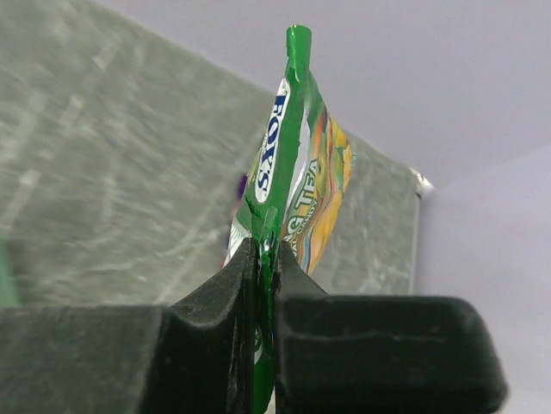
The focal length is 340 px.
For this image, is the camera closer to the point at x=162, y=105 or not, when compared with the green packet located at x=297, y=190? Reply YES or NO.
NO
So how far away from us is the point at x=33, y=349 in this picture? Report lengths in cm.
3 centimeters
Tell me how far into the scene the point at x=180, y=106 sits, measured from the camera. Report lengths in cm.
51 centimeters
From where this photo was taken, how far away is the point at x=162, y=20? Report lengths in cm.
51 centimeters
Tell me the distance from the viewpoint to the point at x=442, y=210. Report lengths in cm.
68 centimeters
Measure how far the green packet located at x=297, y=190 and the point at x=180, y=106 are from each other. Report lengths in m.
0.43 meters
